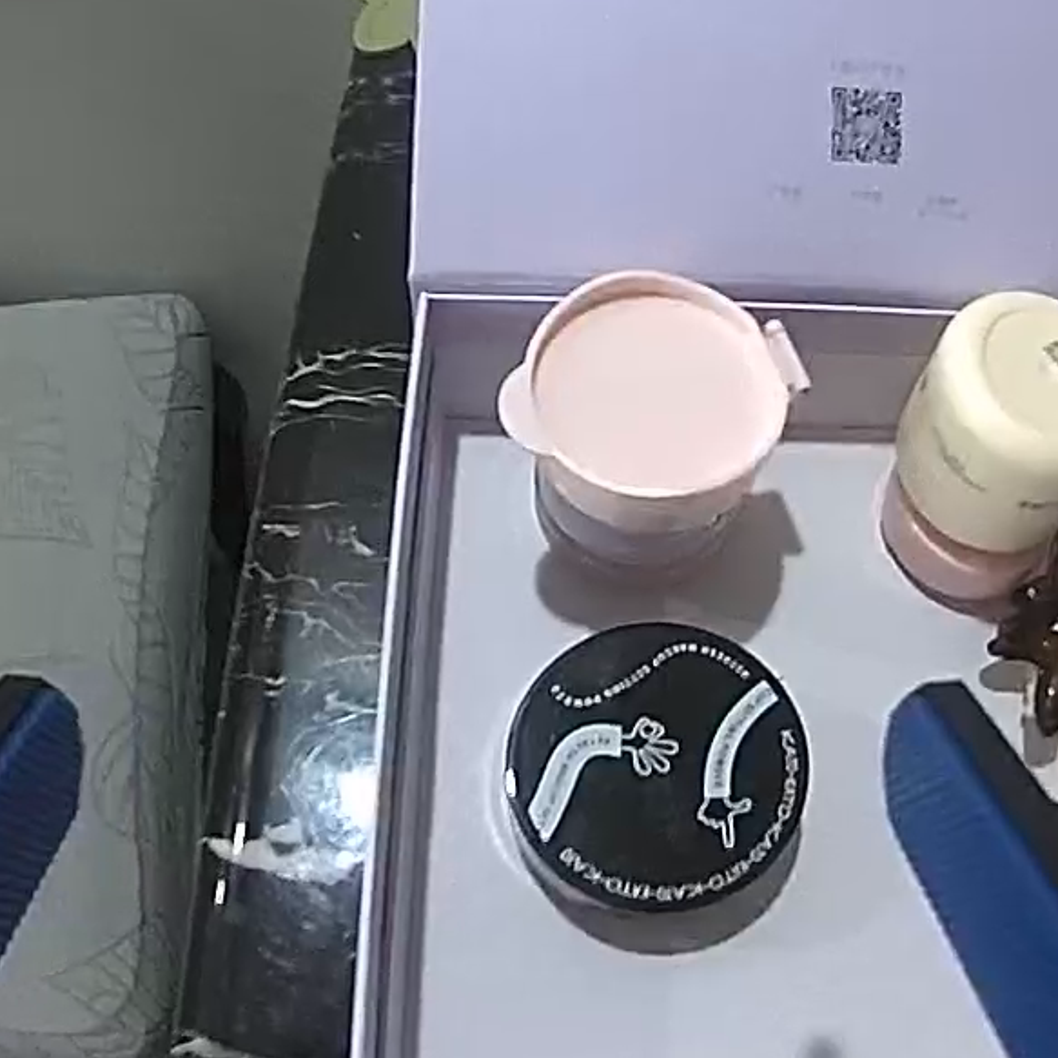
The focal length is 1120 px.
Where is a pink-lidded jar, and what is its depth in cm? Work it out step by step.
Location: (646, 420)
Opposite edges: (525, 357), (753, 480)
Apparent size = sqrt((753 - 525)**2 + (480 - 357)**2) = 259 px
True size ~ 5.3 cm
Depth = focal length * true size / apparent size = 1120 * 5.3 / 259 = 22.9 cm
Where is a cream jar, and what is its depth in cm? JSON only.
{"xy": [1009, 429], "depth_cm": 21.8}
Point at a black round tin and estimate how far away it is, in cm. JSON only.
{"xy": [656, 783], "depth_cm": 21.6}
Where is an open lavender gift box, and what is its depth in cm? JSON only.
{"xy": [407, 842], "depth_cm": 23.1}
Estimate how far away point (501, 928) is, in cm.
22.6
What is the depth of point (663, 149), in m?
0.24
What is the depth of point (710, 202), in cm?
24.2
